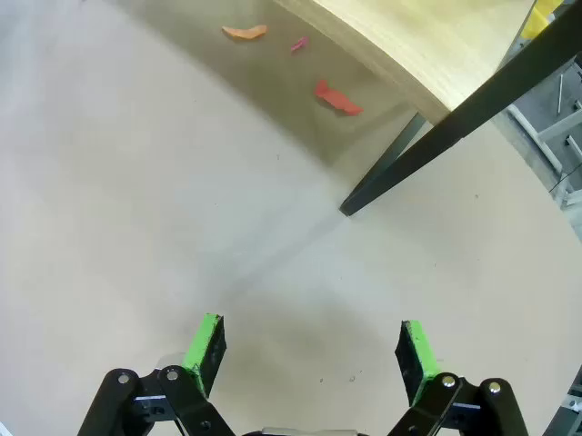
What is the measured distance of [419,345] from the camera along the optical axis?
109 mm

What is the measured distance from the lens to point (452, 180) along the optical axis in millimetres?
254

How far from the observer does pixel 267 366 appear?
23.2cm

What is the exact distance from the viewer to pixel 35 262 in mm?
249

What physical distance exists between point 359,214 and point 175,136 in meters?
0.165

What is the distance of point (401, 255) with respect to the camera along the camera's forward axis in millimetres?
244

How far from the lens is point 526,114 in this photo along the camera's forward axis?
1083 mm

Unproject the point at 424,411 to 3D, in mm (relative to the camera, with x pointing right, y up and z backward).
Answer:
(38, -50, -75)

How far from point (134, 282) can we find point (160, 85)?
17.7cm

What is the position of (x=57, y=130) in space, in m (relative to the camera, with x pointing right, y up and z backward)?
(-0.227, 0.096, -0.271)

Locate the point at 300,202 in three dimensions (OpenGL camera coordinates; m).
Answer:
(0.013, 0.018, -0.253)

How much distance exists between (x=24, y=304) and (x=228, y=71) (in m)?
0.294

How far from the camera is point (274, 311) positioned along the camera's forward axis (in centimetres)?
23.9

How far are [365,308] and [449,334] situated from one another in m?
0.075

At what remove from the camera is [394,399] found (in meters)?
0.225

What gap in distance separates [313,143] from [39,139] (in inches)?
10.91

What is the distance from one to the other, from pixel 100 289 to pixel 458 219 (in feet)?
0.988

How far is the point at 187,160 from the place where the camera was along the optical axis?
0.261m
